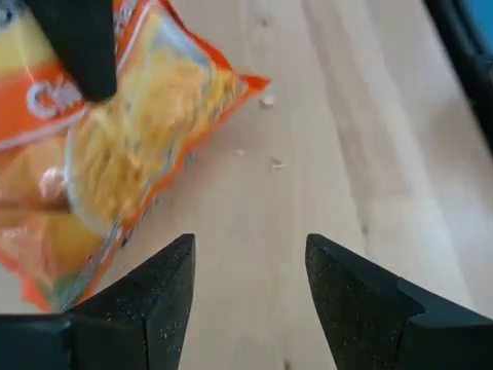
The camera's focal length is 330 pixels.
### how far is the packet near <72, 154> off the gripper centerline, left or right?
Left 0.059 m.

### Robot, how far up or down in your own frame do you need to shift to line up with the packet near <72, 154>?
Up 0.028 m.

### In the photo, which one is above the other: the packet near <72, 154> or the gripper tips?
The packet near <72, 154>.

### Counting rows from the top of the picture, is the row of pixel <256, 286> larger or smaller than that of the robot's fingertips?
Larger.

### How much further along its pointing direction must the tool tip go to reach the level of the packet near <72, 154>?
Around 0.012 m.

